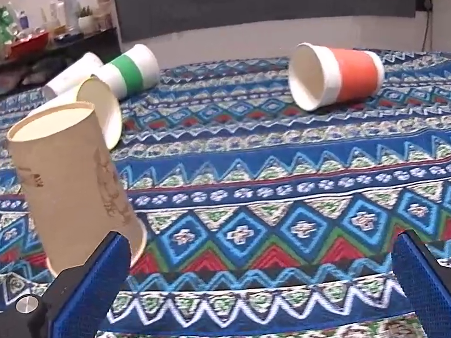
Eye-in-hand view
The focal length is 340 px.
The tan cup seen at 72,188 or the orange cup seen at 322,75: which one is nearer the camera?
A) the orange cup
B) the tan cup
B) the tan cup
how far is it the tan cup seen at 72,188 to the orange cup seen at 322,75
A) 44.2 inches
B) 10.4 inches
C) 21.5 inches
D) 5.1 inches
B) 10.4 inches
